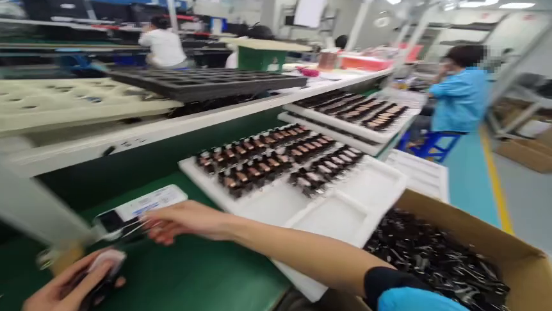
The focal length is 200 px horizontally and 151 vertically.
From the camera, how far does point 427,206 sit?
690 millimetres

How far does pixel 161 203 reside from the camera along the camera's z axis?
45.0 centimetres

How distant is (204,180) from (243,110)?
0.815 feet

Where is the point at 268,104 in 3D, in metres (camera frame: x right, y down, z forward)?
(-0.021, -0.197, 0.550)

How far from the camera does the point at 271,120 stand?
4.028 ft

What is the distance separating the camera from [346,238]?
435 mm

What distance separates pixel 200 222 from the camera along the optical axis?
33.0cm

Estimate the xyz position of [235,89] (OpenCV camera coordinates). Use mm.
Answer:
(-88, -188, 401)

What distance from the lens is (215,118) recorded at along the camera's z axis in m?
0.46

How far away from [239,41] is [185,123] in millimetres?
549

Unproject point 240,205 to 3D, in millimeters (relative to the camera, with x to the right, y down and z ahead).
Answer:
(-75, 133, 456)

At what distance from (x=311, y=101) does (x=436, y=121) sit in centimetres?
149.6

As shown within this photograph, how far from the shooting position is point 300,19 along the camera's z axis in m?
0.99

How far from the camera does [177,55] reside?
220.5 centimetres

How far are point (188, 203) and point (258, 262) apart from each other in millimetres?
214

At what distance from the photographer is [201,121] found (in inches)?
17.18
